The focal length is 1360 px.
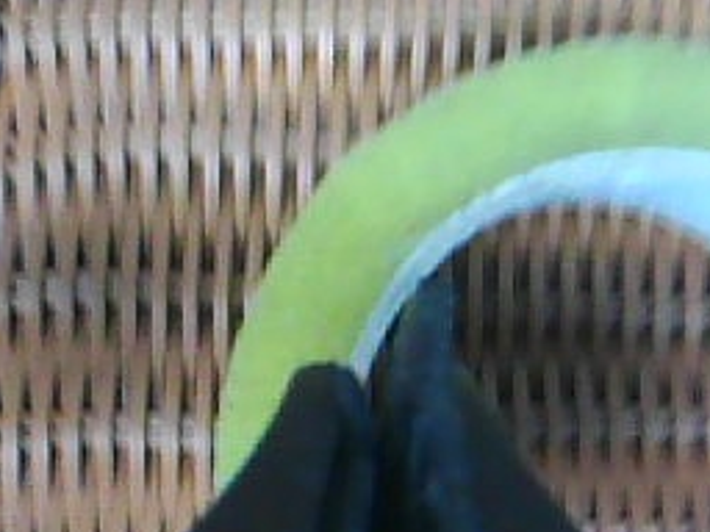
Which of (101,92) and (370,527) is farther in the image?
(101,92)

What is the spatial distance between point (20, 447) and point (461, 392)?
137 millimetres

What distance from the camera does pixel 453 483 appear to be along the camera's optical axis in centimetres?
9.3

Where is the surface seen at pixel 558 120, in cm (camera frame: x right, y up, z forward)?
(2.6, 1.9, 17.4)

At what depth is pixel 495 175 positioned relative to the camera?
0.173 m

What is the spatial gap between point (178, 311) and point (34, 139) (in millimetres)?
37

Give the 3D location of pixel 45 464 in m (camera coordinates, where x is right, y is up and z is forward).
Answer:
(-0.050, -0.032, 0.226)

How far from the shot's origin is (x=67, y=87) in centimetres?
23.0

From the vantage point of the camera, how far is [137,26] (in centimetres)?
22.9

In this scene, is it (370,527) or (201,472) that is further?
(201,472)

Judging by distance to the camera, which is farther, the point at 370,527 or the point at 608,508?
the point at 608,508

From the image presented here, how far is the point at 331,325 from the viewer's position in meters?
0.174

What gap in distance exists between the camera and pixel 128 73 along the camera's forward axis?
0.755 feet

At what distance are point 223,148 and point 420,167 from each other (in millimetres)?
63

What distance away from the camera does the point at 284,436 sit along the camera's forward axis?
103mm

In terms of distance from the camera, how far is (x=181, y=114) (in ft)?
0.751

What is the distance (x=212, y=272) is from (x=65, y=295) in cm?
2.4

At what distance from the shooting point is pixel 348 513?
100 mm

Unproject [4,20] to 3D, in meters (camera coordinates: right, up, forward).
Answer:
(-0.059, 0.041, 0.227)

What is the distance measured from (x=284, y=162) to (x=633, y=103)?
0.073m

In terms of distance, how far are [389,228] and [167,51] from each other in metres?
0.074
